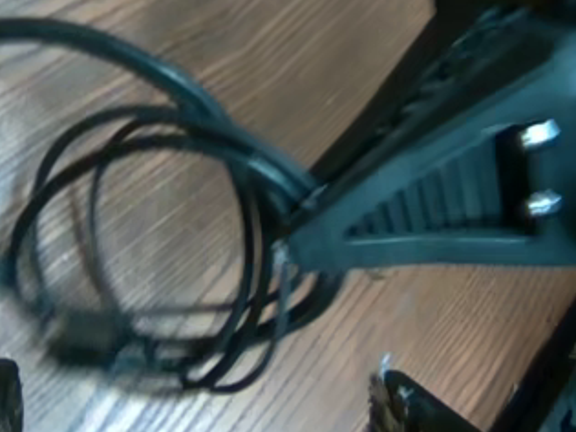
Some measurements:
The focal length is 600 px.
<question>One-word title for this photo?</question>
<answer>Cables</answer>
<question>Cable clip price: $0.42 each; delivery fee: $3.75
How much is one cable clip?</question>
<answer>$0.42 each</answer>
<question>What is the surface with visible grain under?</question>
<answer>The wood-grain surface is under the looped black cable.</answer>
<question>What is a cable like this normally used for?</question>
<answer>It is normally used to carry power or data between devices.</answer>
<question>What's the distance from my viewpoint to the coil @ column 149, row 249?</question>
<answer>25.1 centimeters</answer>
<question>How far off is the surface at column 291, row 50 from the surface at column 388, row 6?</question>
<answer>7.8 centimeters</answer>
